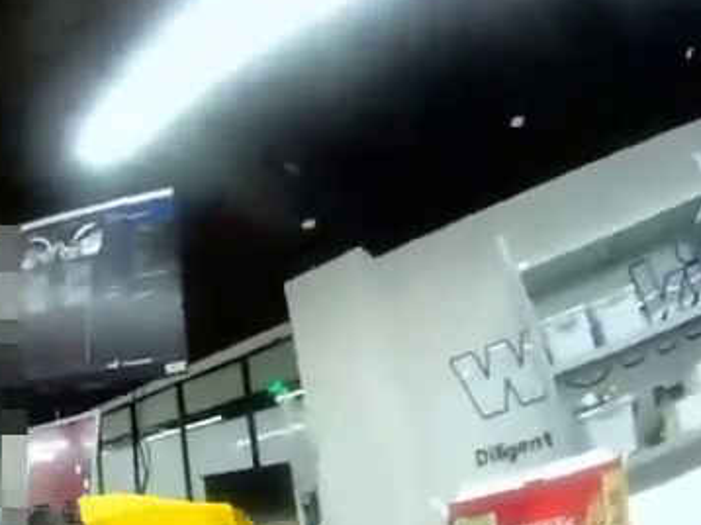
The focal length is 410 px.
Input: How far is the point at (210, 441) from where the picture was taken? Roughly is fine.
Output: About 3.8 m
Input: Depth to the point at (551, 420), please. Roughly is fine.
Output: About 2.3 m
Input: For this image, is the point at (130, 363) less than 1 m away from the camera?
Output: Yes
Input: The point at (339, 320) closer than the point at (282, 292)?
Output: Yes
Input: Give me the depth of the point at (269, 263). Roughly is fine.
Output: About 3.1 m
